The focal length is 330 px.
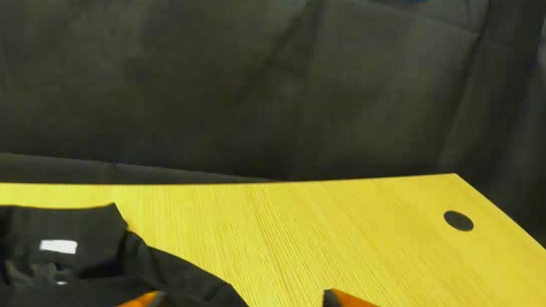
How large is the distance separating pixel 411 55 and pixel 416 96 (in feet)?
0.234

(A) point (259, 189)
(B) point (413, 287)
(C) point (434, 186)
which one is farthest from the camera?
(C) point (434, 186)

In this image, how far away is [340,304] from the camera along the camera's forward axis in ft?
0.417

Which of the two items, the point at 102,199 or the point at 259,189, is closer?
the point at 102,199

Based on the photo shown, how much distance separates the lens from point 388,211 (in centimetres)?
42.3

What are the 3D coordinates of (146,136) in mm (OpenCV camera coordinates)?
(-196, -31, 469)

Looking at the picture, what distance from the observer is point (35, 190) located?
33.9cm

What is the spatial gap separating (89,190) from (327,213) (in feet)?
1.029

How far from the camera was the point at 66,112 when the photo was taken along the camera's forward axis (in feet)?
1.429

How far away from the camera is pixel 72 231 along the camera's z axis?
0.268 m

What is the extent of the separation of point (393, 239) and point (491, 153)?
0.298m

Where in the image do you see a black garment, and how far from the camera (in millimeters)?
[8, 288], 185 millimeters

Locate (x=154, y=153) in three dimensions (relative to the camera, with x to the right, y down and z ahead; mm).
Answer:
(-187, -1, 483)

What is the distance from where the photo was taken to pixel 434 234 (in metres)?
0.393

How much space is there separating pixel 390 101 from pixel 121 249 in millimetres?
419

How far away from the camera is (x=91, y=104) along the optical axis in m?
0.437

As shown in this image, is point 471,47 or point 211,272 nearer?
point 211,272

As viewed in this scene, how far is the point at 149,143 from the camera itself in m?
0.475

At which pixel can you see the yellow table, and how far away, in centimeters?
(411, 269), 32.5 centimeters
